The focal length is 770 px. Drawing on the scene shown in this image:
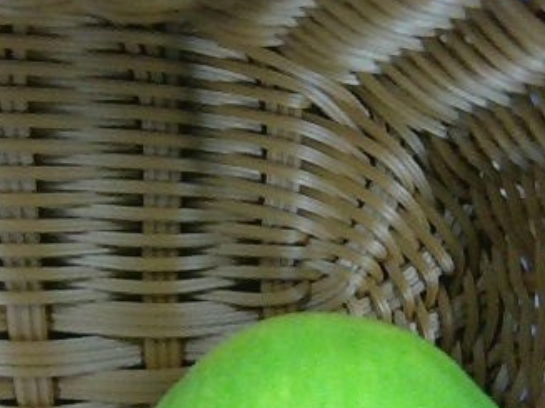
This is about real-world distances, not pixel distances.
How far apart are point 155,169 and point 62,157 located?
21mm

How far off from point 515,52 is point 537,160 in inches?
1.43

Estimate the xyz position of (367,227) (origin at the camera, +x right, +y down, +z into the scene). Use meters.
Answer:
(0.023, 0.006, 0.188)

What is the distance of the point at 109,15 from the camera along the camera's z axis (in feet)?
0.541

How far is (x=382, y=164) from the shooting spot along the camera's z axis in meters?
0.187

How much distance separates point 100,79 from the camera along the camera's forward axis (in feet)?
0.556

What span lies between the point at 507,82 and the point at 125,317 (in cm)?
9.9

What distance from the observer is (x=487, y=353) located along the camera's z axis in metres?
0.203

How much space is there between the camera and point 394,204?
0.189 meters

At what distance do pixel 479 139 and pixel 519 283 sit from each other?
0.041 metres

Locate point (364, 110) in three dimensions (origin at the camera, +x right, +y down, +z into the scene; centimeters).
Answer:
(2.2, -2.2, 18.5)

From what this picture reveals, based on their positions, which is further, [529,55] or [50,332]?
[50,332]

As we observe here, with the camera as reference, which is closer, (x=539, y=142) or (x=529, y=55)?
(x=529, y=55)

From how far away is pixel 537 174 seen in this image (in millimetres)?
175

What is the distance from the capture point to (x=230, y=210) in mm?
180

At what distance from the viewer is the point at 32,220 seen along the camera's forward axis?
173mm

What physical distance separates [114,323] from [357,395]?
72 millimetres

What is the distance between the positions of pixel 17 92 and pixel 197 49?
0.131 ft

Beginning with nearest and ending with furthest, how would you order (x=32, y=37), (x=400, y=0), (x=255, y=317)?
(x=400, y=0) < (x=32, y=37) < (x=255, y=317)

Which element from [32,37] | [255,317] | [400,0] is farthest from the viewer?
[255,317]

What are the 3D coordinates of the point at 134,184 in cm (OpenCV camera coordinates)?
(-3.1, -0.5, 17.5)

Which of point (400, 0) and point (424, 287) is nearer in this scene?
point (400, 0)

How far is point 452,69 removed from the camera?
0.157 m
